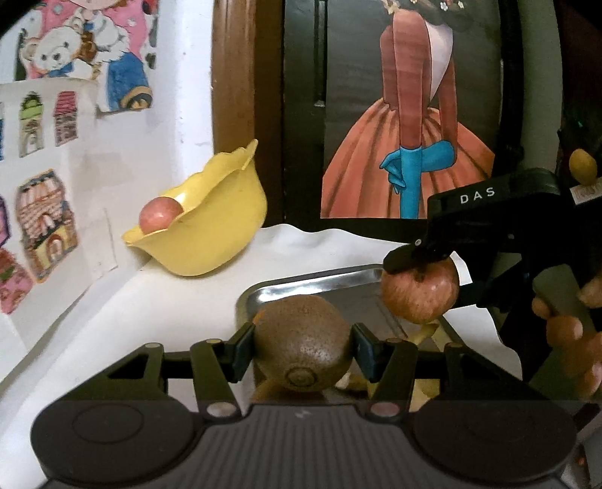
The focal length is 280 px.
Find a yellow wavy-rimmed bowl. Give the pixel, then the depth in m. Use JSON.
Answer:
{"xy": [207, 233], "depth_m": 0.291}

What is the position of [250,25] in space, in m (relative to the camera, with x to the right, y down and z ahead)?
(-0.091, -0.403, 0.345)

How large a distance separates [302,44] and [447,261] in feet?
2.075

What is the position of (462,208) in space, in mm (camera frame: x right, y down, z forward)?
(85, -28, 129)

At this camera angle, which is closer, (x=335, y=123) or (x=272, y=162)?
(x=272, y=162)

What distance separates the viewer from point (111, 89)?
251mm

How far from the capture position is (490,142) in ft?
2.319

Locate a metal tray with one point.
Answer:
[301, 288]

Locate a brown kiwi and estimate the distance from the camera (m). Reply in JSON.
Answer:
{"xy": [301, 348], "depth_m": 0.121}

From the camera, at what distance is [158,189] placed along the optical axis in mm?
410

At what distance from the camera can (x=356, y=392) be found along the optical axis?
21.0 cm

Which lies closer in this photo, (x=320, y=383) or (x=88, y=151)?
(x=320, y=383)

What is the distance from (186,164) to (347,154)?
1.343 feet

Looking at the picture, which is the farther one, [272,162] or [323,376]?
[272,162]

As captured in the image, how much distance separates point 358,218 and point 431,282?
2.038 ft

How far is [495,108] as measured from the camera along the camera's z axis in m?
0.648

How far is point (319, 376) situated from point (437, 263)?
0.415 feet

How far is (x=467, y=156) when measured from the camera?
28.53 inches

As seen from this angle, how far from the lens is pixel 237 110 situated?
42.4 centimetres

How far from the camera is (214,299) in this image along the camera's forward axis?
323 mm
